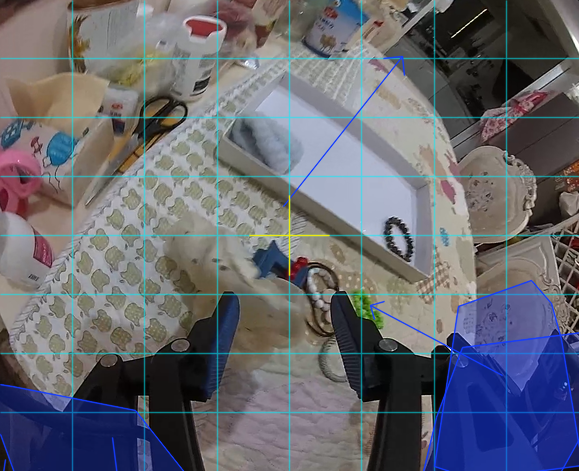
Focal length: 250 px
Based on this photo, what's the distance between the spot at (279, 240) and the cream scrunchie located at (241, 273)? 11.8cm
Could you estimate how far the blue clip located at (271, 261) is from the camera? 22.2cm
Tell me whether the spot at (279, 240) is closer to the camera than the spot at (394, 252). Yep
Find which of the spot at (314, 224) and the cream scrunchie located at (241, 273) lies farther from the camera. The spot at (314, 224)
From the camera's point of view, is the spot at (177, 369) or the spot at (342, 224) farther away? The spot at (342, 224)
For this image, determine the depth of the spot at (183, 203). 22.4cm
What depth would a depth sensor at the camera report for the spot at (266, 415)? 19.2cm
